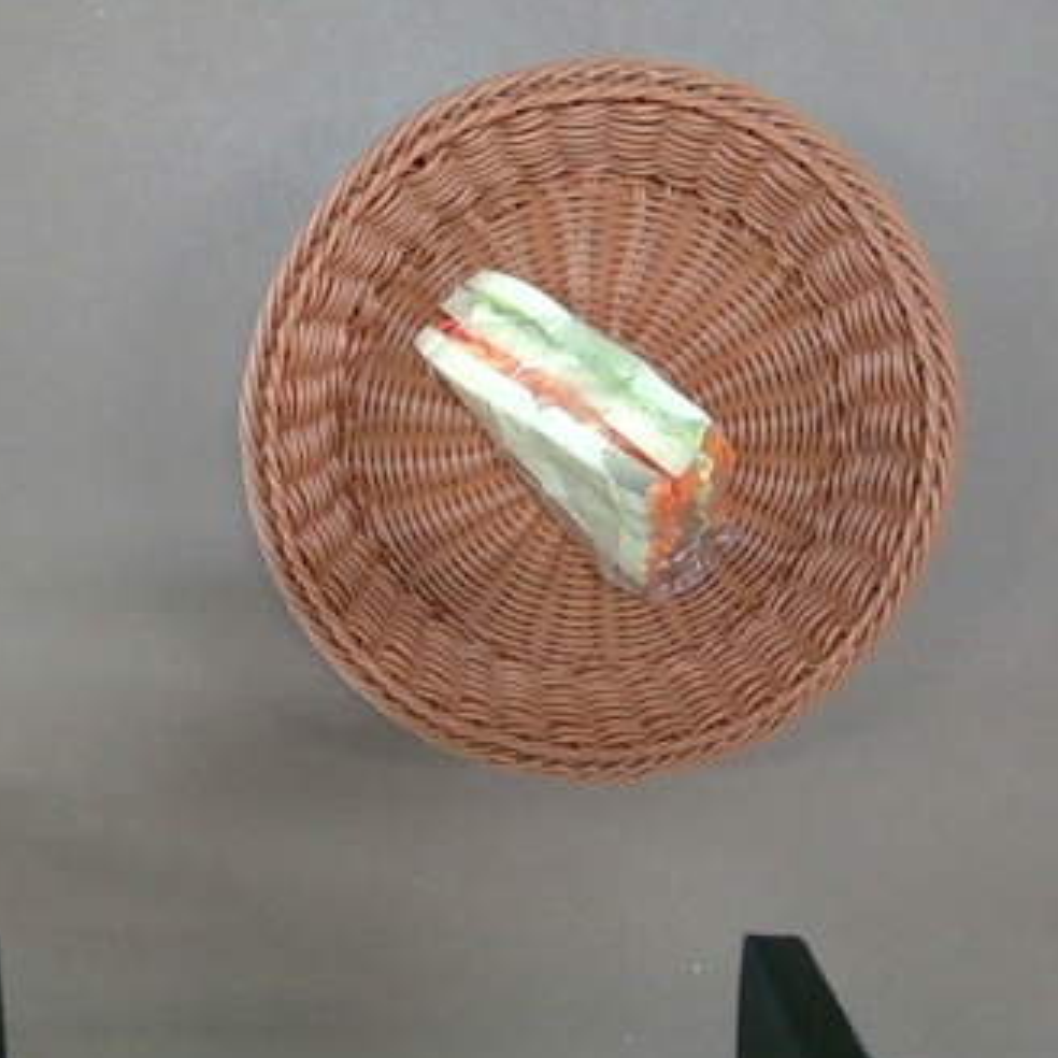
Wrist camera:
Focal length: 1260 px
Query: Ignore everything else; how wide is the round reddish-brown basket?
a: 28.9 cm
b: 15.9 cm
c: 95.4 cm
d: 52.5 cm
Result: a
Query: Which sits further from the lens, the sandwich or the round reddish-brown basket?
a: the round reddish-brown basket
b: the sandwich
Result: a
